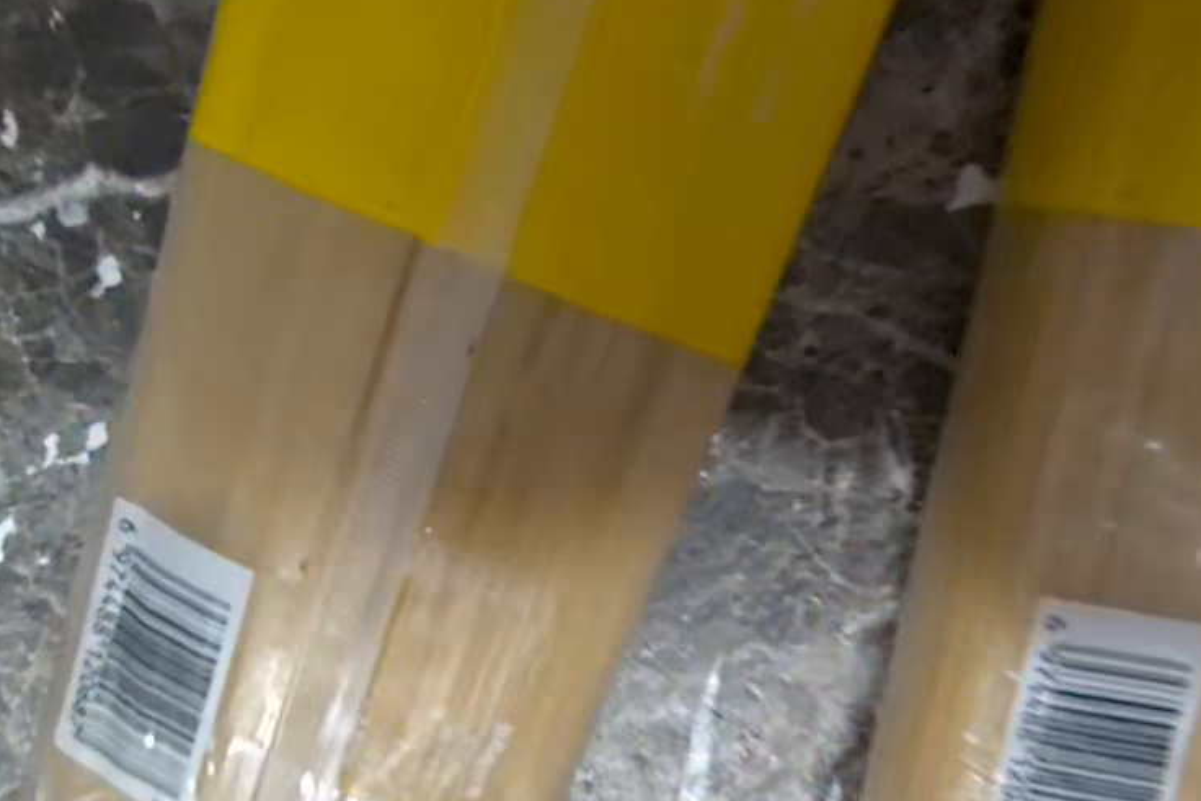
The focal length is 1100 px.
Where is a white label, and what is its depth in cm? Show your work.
Pixel: (150, 672)
Endpoints: (118, 789), (184, 535)
Apparent span = √((184 − 118)² + (789 − 535)²) = 262 px
Actual span ≈ 3.8 cm
Depth = focal length × actual span / apparent span = 1100 × 3.8 / 262 = 16.0 cm
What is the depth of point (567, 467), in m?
0.147
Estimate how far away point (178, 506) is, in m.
0.155
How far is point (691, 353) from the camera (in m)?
0.142
